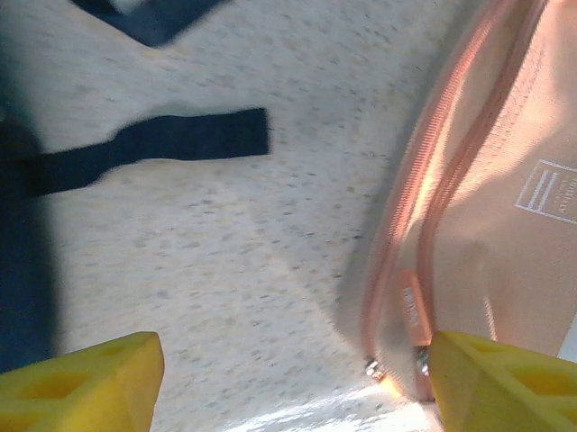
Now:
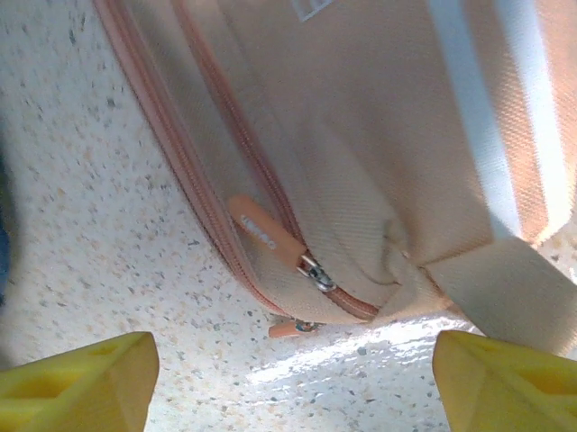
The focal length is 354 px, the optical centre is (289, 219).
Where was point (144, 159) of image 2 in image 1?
[182, 338]
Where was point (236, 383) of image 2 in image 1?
out of view
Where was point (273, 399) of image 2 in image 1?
out of view
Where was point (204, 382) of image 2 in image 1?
out of view
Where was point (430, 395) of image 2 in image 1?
out of view
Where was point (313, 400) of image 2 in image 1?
out of view
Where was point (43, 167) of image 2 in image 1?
[94, 328]
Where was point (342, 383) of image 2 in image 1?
out of view
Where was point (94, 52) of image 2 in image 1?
[155, 257]
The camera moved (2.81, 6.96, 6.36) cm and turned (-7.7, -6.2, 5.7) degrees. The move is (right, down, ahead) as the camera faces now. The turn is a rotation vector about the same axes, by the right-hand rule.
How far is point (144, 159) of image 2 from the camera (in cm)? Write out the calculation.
Match in image 1: (182, 338)
Lens distortion: small
With the camera's turn undone = (182, 338) rotated by (7.7, 6.2, -5.7) degrees = (235, 292)
Parallax in y = 292 − 159 = 133 px
Pixels from centre = 292 − 219 = 73 px
Depth = (focal length × move down − pixels from centre × move ahead) ÷ parallax = (354 × 6.96 − 73 × 6.36) ÷ 133 = (2463.84 − 464.28) ÷ 133 = 1999.56 ÷ 133 = 15.0 cm
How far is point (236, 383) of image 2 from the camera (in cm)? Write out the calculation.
Match in image 1: out of view, so can't triangulate
Estimated depth ≈ 15.5 cm
